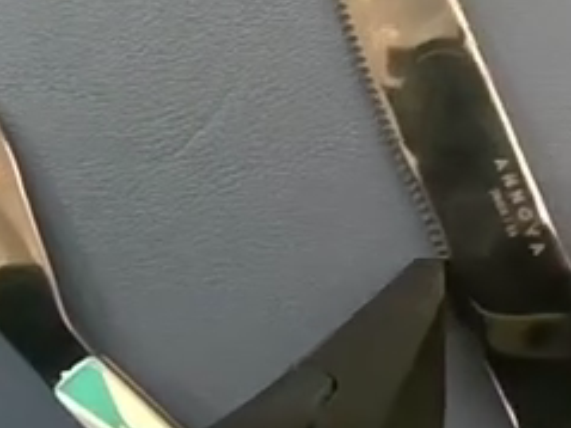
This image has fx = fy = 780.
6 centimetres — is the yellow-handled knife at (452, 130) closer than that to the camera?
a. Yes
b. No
b
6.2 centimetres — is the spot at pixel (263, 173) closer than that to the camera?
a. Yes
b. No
b
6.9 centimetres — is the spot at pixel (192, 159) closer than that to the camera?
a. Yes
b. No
b
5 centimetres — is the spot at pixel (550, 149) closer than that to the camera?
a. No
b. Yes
a
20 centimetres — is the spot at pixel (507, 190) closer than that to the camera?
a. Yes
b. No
a
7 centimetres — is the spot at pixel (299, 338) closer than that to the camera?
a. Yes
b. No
b
